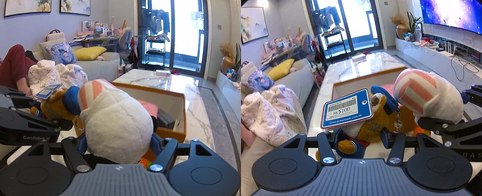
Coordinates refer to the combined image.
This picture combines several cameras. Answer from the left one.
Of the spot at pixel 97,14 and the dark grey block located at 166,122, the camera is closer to the dark grey block located at 166,122.
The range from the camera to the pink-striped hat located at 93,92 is 0.119 meters.
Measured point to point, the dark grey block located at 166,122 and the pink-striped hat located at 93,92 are 0.255 meters apart.
